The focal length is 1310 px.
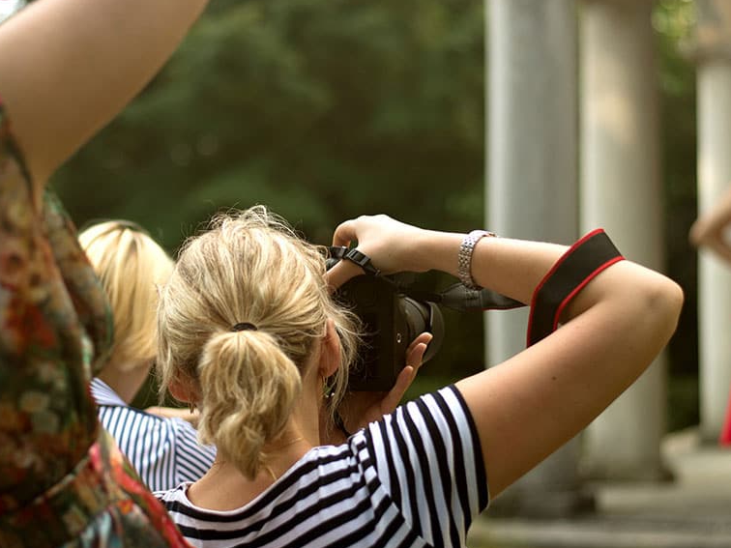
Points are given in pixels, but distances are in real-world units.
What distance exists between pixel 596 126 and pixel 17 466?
615cm

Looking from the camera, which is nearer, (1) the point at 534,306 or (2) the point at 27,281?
(2) the point at 27,281

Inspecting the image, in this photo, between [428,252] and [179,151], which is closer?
[428,252]

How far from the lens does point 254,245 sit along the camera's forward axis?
4.76 ft

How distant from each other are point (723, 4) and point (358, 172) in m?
6.92

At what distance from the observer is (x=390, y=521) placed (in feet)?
4.30

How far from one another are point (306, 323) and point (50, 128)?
0.48 m

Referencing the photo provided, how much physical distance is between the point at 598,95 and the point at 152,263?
4846 millimetres

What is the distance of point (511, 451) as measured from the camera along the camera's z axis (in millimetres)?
1313

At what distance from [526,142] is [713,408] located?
4.02 meters

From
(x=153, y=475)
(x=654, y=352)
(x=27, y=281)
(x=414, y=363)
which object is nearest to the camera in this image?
(x=27, y=281)

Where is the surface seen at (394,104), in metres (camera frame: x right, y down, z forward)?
(0.33, -1.90, 14.66)

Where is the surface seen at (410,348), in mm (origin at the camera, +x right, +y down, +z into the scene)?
(56, 93, 1637)

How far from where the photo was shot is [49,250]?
1.04 meters

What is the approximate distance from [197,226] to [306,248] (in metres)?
0.41

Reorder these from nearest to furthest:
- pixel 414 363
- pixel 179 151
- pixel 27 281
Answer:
pixel 27 281, pixel 414 363, pixel 179 151

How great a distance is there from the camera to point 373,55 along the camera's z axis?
14.5 meters

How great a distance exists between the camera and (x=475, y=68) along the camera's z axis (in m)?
14.7

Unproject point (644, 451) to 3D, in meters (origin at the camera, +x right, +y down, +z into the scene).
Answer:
(1.43, 0.91, 6.67)

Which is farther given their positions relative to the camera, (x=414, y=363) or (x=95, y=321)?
(x=414, y=363)

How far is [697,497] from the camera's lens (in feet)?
20.6

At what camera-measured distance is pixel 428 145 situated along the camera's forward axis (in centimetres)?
1521

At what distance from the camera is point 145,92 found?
14150 mm
